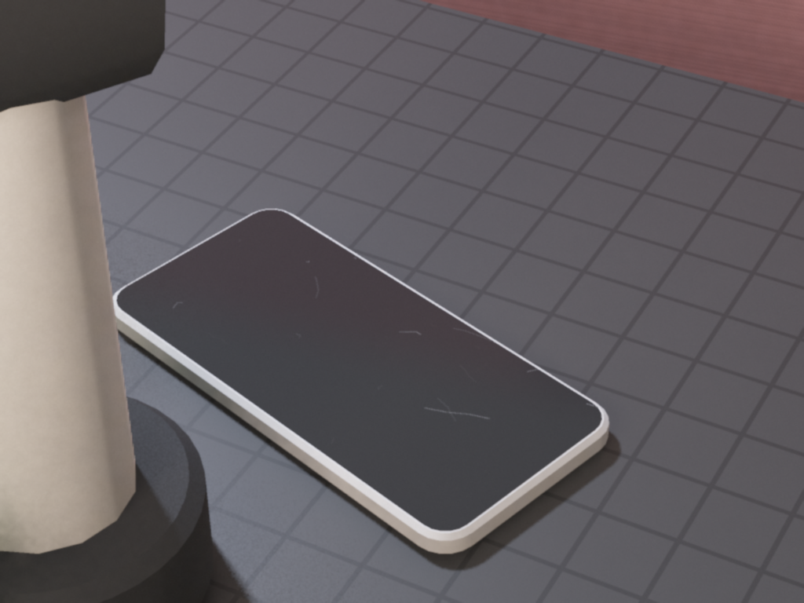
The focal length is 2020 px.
Find the distance between the phone at (363,378) and the camera. In cm, please. Leave out the unit.
Answer:
59.2
What's the straight distance from the phone at (363,378) over to the spot at pixel (290,271) in cm? Leave out the unit.
Answer:
5.6
What's the camera depth reading for the spot at pixel (377,509) in cm? Leave out the unit.
Answer:
55.7
What's the distance to the spot at pixel (232,175) from the camera position in cm? Leave out the unit.
Answer:
68.7
depth from camera for the spot at pixel (290,271)
In cm, please. Leave out the unit.
Answer:
63.2
